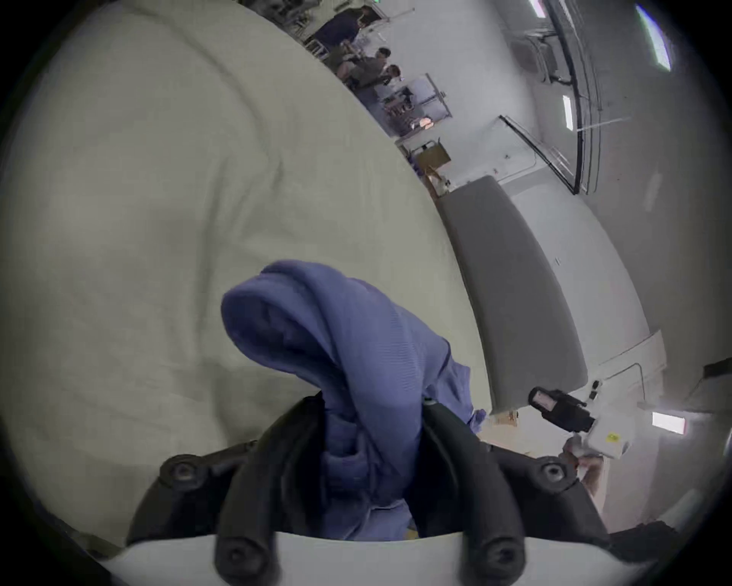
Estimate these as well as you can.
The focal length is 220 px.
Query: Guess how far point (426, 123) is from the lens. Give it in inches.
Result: 216.1 in
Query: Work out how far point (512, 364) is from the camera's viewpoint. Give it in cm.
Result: 84.5 cm
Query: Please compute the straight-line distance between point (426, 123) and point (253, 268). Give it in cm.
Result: 794.9 cm
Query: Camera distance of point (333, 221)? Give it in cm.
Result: 25.8 cm
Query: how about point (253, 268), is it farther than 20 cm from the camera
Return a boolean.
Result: False
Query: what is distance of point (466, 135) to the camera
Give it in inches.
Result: 221.0 in
